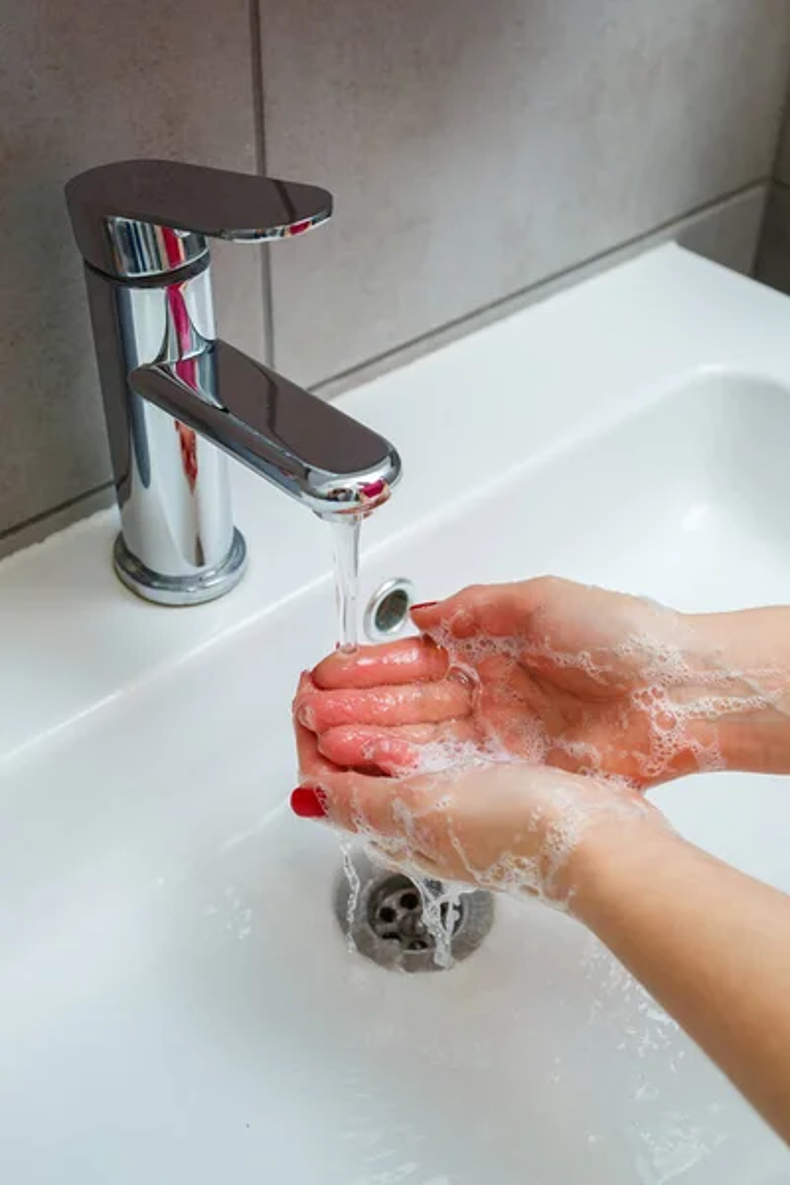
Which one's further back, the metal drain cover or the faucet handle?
The metal drain cover

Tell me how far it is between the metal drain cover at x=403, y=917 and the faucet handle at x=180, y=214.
0.309 m

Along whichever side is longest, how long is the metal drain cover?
0.064 m

